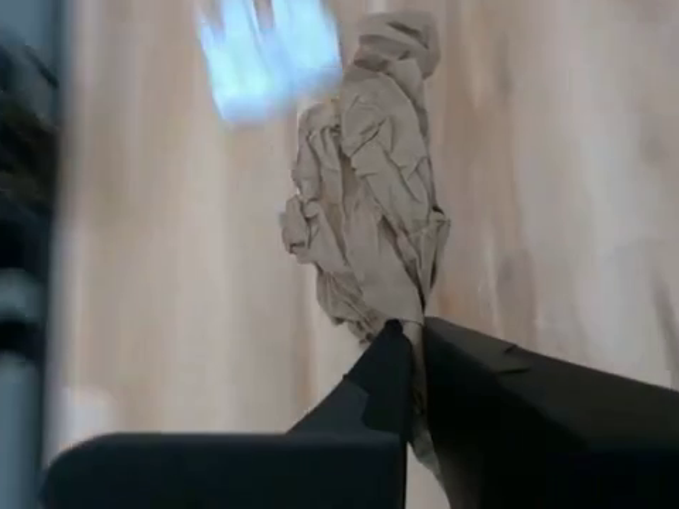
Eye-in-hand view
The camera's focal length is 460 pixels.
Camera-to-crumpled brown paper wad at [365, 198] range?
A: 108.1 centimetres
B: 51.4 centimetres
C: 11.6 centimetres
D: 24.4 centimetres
C: 11.6 centimetres
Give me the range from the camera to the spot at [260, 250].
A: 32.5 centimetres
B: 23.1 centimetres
B: 23.1 centimetres
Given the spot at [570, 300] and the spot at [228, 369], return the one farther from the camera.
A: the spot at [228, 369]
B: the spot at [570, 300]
A: the spot at [228, 369]
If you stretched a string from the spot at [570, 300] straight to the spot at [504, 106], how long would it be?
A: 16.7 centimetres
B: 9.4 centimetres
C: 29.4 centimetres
B: 9.4 centimetres
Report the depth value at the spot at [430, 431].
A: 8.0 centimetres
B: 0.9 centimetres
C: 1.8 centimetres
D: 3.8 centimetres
A: 8.0 centimetres
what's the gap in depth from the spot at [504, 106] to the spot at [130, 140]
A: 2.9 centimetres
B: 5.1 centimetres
B: 5.1 centimetres
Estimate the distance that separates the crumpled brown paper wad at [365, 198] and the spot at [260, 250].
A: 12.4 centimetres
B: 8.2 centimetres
A: 12.4 centimetres
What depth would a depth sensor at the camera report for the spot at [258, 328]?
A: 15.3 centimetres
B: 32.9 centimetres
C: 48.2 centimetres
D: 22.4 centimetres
D: 22.4 centimetres
